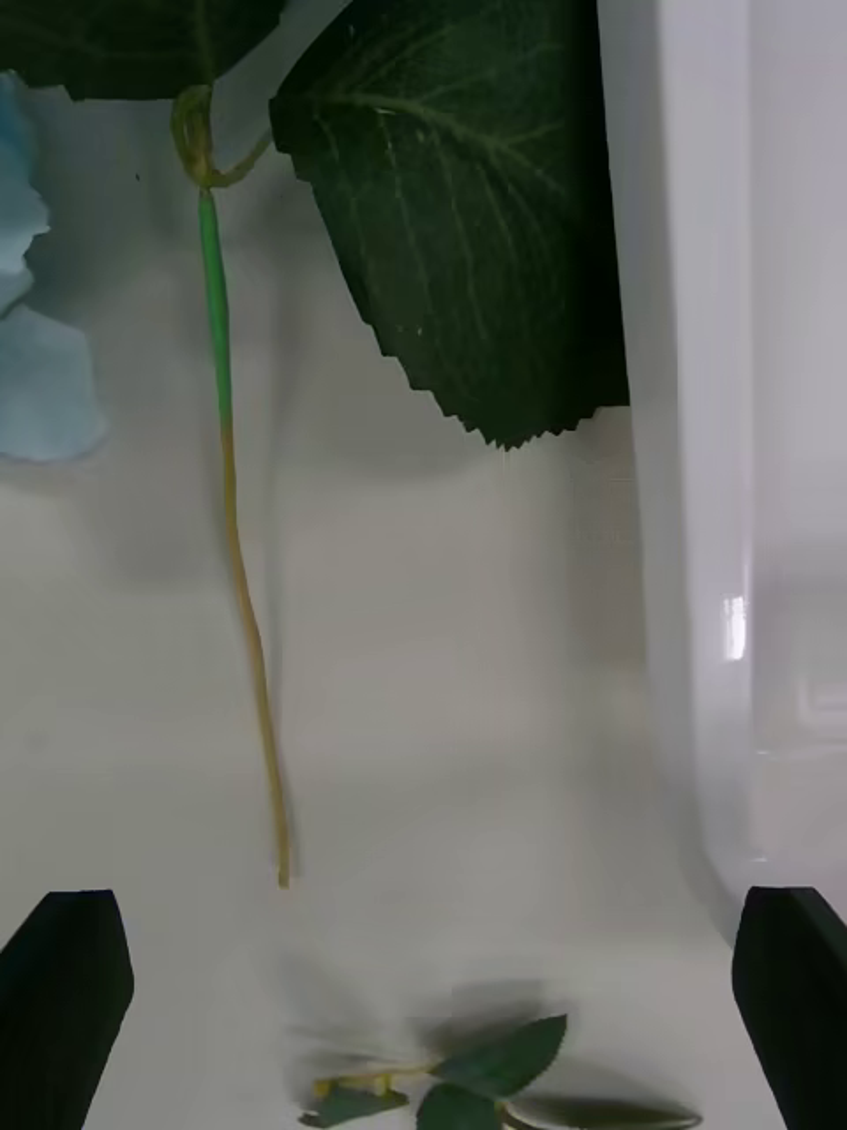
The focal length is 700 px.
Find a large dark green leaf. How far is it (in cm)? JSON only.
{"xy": [468, 214], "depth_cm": 11.1}
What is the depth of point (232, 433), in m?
0.166
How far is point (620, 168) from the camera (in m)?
0.108
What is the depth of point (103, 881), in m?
0.234
